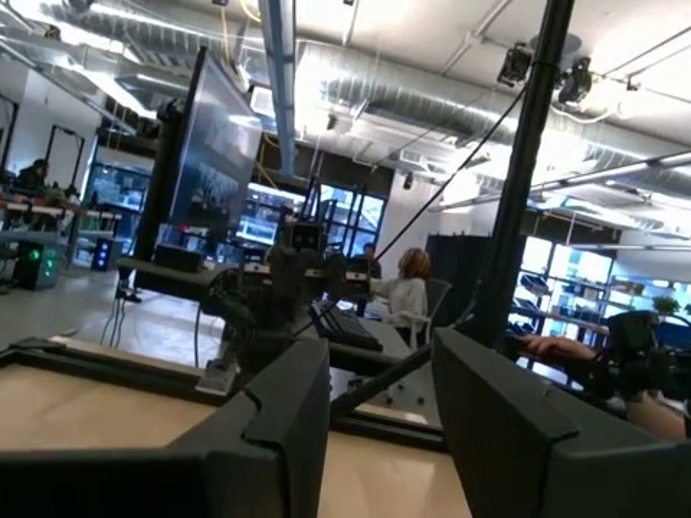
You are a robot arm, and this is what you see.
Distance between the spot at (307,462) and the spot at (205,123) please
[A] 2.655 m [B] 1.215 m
[B]
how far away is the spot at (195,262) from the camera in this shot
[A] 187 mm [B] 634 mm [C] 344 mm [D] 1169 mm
[D]
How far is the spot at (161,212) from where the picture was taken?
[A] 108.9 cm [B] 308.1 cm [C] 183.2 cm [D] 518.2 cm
[A]
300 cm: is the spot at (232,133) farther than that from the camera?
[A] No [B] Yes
[A]
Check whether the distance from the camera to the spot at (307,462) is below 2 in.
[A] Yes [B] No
[B]
